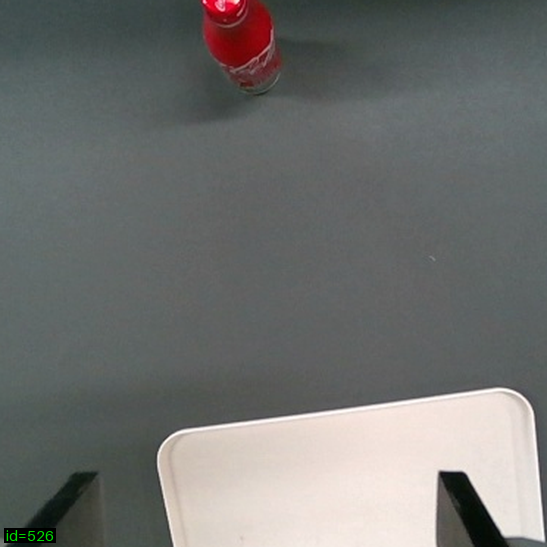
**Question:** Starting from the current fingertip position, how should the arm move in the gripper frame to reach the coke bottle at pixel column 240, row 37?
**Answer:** Left: 33 mm, then up: 195 mm, then forward: 265 mm.

